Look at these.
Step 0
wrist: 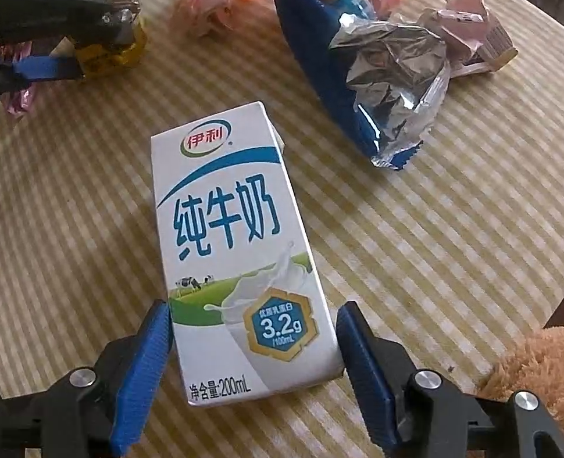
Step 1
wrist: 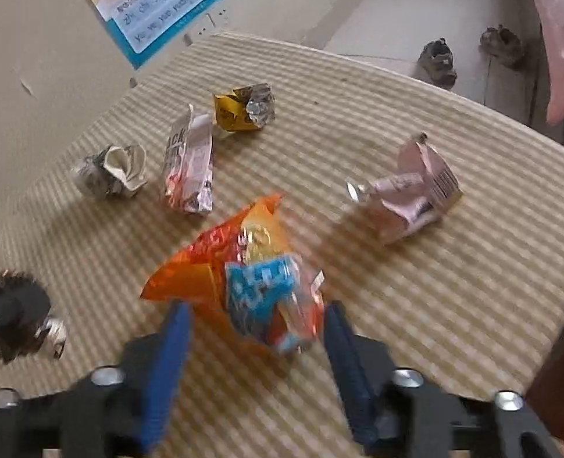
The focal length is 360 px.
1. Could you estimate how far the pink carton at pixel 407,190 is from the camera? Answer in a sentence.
The pink carton at pixel 407,190 lies at roughly 19.8 centimetres from the camera.
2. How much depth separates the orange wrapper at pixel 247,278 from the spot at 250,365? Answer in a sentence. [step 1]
The extra depth of the spot at 250,365 over the orange wrapper at pixel 247,278 is 5.2 centimetres.
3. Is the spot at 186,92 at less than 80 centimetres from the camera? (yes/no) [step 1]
yes
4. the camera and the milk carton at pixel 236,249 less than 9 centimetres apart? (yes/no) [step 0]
no
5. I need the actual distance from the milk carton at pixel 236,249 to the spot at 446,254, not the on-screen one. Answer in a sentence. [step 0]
The Euclidean distance from the milk carton at pixel 236,249 to the spot at 446,254 measures 9.0 centimetres.
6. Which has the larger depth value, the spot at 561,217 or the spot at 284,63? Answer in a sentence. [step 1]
Depth comparison of the spot at 561,217 and the spot at 284,63: the farther is the spot at 284,63.
